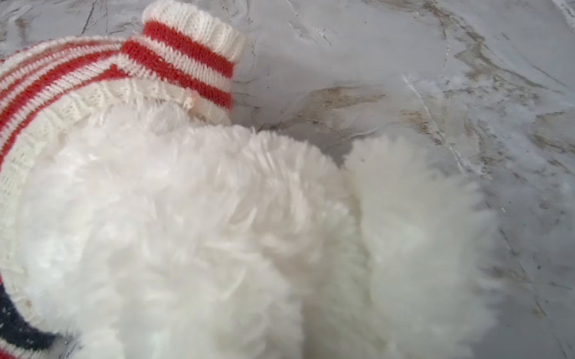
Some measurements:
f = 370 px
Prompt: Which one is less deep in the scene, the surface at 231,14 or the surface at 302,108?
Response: the surface at 302,108

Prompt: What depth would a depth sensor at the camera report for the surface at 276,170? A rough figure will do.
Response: 0.09m

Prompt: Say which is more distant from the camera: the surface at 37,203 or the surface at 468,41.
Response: the surface at 468,41

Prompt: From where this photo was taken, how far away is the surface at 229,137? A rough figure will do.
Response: 0.10m

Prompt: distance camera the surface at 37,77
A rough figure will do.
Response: 0.13m

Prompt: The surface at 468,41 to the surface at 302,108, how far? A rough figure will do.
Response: 0.14m

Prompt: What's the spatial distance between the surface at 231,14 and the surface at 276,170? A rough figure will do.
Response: 0.30m

